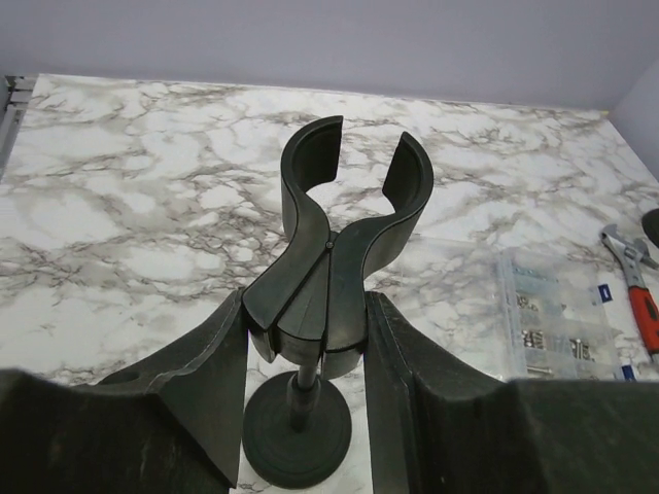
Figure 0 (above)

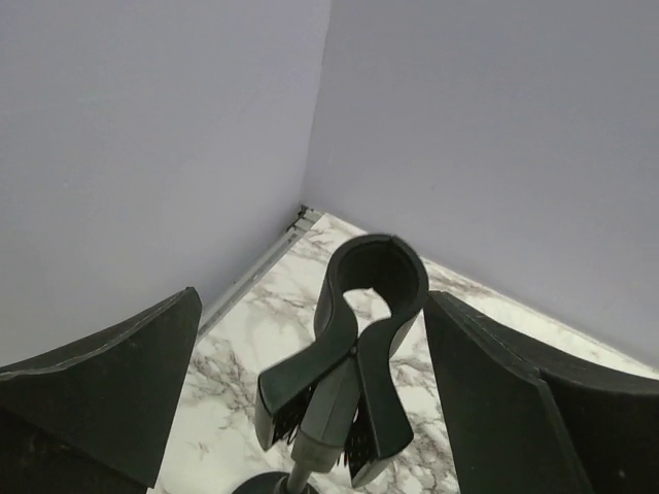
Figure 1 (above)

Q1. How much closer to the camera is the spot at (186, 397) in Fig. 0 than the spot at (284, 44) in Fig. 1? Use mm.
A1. 400 millimeters

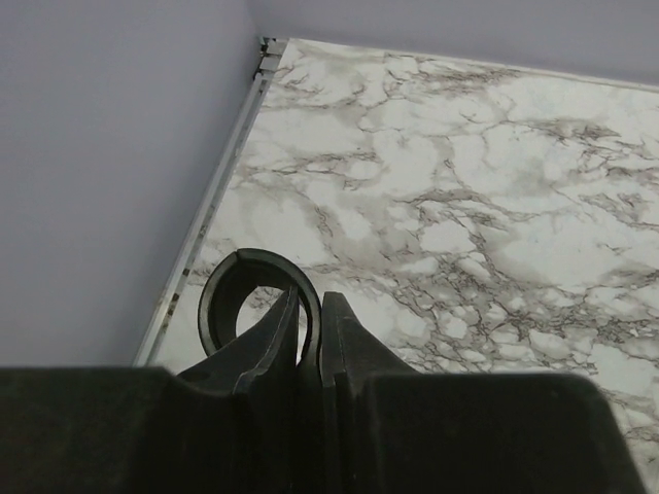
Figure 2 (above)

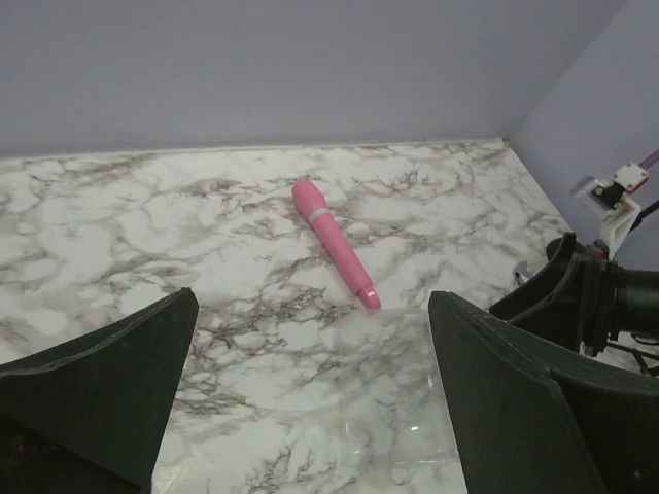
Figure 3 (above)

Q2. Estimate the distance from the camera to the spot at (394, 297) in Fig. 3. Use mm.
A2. 624 millimeters

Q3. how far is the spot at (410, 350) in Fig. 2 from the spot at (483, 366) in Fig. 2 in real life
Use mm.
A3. 72 millimeters

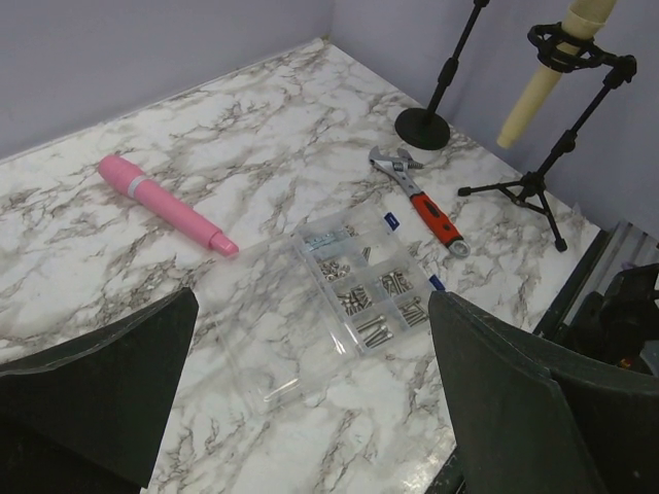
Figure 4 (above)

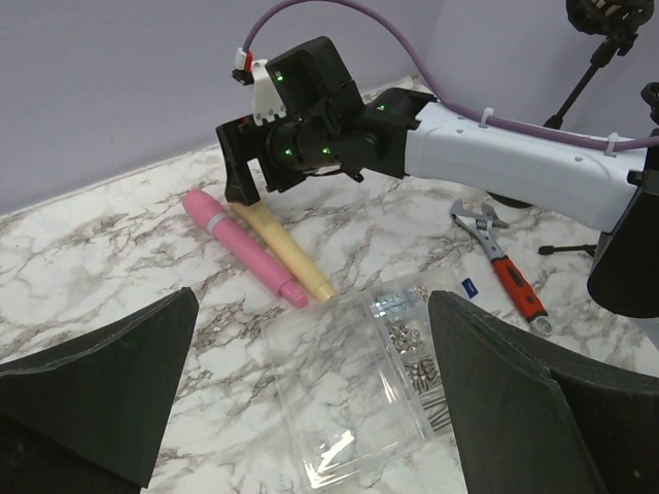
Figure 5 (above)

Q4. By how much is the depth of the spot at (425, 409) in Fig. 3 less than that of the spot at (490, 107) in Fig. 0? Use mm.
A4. 278 millimeters

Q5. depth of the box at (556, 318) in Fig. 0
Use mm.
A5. 545 millimeters

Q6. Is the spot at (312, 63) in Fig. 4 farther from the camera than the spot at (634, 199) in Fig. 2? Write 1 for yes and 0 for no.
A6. 1

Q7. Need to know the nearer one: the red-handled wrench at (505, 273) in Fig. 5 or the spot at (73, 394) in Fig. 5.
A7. The spot at (73, 394) in Fig. 5

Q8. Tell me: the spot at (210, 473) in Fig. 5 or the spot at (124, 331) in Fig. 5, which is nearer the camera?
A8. The spot at (124, 331) in Fig. 5

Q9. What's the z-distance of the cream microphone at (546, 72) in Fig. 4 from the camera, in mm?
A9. 546 millimeters

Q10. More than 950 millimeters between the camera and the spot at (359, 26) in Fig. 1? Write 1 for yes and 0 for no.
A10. 0

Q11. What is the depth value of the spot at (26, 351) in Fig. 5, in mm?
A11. 462 millimeters

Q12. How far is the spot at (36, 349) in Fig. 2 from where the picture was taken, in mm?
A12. 333 millimeters

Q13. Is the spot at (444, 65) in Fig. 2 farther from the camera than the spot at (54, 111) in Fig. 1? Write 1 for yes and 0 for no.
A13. 1

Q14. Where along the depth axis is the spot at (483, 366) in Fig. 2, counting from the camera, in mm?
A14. 393 millimeters

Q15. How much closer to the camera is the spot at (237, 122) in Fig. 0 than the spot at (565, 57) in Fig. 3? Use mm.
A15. 174 millimeters

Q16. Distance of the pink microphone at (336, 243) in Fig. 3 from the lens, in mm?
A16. 608 millimeters

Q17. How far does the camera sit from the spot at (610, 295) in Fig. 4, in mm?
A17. 497 millimeters

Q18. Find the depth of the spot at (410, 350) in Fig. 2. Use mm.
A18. 404 millimeters

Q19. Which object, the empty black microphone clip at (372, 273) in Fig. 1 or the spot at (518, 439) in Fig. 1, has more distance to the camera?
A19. The empty black microphone clip at (372, 273) in Fig. 1

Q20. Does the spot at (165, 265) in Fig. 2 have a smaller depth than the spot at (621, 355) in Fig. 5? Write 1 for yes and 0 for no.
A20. 1

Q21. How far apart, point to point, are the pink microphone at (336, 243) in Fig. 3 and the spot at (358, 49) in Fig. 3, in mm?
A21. 307 millimeters

